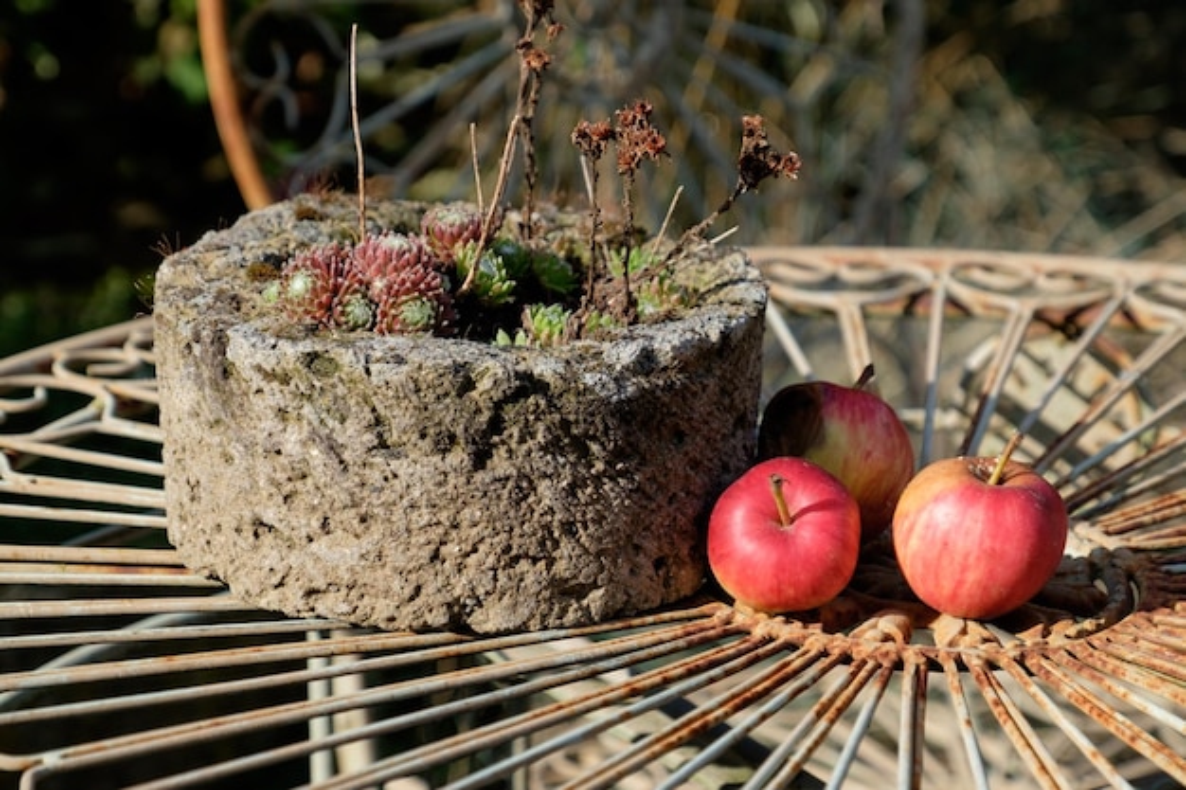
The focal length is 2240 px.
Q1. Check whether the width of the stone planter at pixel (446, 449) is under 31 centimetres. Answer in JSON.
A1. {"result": true}

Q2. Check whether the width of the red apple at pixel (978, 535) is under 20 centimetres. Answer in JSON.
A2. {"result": true}

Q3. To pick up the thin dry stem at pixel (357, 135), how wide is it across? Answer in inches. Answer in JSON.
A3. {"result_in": 0.1}

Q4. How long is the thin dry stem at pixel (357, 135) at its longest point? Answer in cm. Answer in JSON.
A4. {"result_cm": 9.1}

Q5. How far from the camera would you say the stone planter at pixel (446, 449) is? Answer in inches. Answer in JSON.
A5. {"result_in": 34.4}

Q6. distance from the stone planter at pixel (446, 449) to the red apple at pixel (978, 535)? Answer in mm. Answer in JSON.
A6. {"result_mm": 216}

